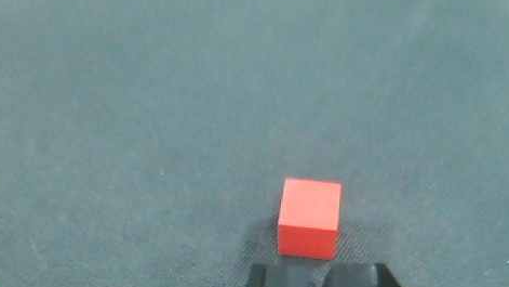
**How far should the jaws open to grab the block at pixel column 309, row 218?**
34 mm.

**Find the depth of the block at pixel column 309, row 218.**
303 mm.

